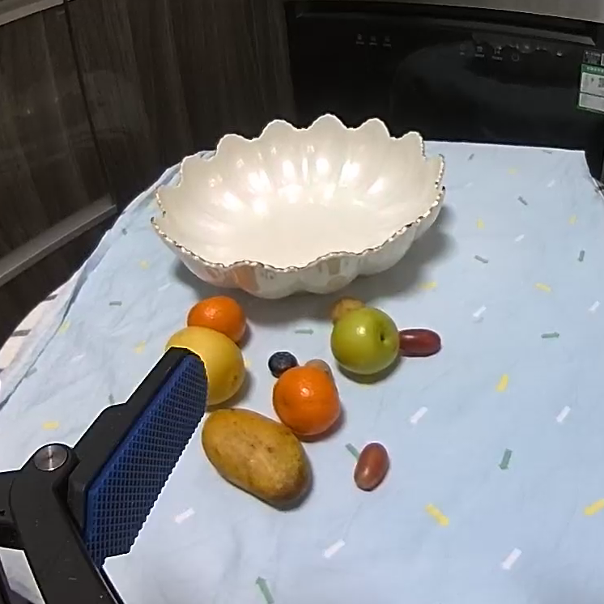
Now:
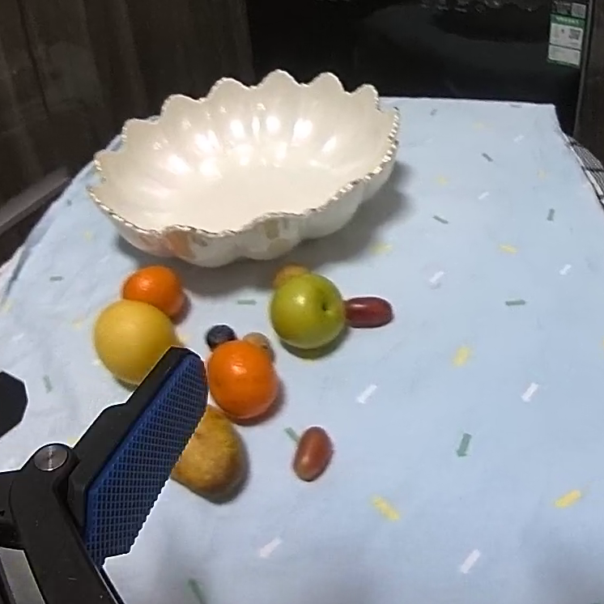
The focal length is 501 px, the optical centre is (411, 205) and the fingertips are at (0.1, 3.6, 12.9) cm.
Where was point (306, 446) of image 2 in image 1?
[366, 460]
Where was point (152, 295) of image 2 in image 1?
[219, 323]
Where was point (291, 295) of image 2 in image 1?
[353, 326]
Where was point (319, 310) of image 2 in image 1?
[378, 340]
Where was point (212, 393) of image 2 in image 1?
[280, 412]
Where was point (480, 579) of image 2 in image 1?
[519, 575]
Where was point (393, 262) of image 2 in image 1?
[438, 298]
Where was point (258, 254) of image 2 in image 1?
[317, 288]
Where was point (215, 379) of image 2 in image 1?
[283, 399]
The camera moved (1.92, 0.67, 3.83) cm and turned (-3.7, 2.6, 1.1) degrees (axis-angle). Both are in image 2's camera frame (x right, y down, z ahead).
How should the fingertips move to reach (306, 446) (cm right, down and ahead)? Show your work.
Match in image 1: (366, 460)
Lens distortion: too large to triangulate
Depth by eye ~ 23.7 cm
Right of the camera ~ -5.5 cm
Down from the camera ~ 12.6 cm
Offset = (right, down, depth) - fingertips = (-5.5, 12.6, 23.7) - (0.1, 3.6, 12.9) = (-5.6, 9.0, 10.8) cm
Between the fingers? no
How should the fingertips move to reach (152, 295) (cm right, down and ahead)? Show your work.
Match in image 1: (219, 323)
Lens distortion: too large to triangulate
Depth by eye ~ 30.5 cm
Right of the camera ~ -17.6 cm
Down from the camera ~ 6.1 cm
Offset = (right, down, depth) - fingertips = (-17.6, 6.1, 30.5) - (0.1, 3.6, 12.9) = (-17.7, 2.5, 17.6) cm
Between the fingers? no
